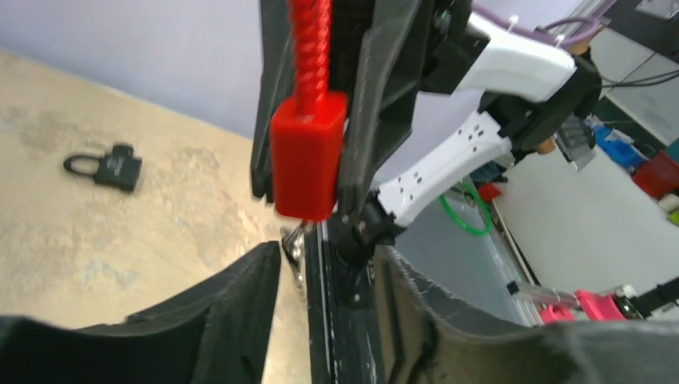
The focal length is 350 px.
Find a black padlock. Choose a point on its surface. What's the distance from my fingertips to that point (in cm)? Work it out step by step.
Where the fingertips would meet: pixel (326, 250), depth ≈ 14.8 cm
Black padlock: pixel (118, 168), depth ≈ 48.1 cm
Ahead = object depth - fingertip depth = 48.1 - 14.8 = 33.3 cm
Right of the fingertips ≈ -30.9 cm
Down from the fingertips ≈ -6.0 cm
Total distance = sqrt(ahead^2 + right^2 + down^2) = sqrt(33.3^2 + (-30.9)^2 + (-6.0)^2) = 45.8 cm
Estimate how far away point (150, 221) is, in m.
0.482
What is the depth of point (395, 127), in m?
0.158
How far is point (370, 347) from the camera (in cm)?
52.7
